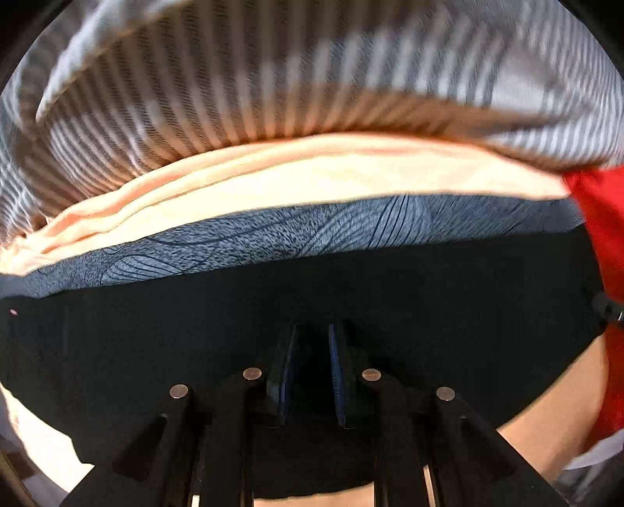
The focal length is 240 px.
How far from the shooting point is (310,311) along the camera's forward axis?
0.392 ft

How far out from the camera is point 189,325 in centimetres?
11.7

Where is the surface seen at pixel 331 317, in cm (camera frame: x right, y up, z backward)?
(0.8, -2.6, -11.7)

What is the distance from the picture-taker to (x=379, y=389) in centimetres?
6.7

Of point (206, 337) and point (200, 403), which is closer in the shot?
point (200, 403)

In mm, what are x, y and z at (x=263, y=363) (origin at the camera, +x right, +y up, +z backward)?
(-19, -37, -84)

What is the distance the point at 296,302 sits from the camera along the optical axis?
0.403 feet

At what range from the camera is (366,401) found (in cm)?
6.7

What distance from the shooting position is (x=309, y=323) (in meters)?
0.116

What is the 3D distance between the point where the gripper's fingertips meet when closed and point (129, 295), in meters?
0.130

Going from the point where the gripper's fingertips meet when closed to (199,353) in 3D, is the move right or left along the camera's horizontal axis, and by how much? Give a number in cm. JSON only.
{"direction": "left", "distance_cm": 6.0}

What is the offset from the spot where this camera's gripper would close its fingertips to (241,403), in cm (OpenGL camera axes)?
(-2.2, -0.6, 6.9)

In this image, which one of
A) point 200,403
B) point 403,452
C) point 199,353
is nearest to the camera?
point 403,452

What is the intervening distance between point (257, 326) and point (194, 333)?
36 millimetres

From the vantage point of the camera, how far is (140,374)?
10.4 centimetres

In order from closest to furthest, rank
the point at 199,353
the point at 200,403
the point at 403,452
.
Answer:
the point at 403,452
the point at 200,403
the point at 199,353

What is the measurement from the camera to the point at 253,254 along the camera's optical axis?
0.129m

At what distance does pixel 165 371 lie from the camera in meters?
0.105

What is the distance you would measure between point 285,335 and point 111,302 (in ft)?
0.461

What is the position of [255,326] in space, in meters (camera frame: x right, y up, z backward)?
(-0.030, -0.031, -0.116)

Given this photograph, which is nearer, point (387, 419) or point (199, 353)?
point (387, 419)

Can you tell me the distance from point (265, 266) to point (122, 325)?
0.362 ft

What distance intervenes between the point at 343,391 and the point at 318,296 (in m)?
0.061

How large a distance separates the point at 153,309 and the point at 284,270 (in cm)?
8.8

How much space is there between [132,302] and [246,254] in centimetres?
9.3

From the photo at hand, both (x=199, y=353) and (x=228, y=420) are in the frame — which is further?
(x=199, y=353)
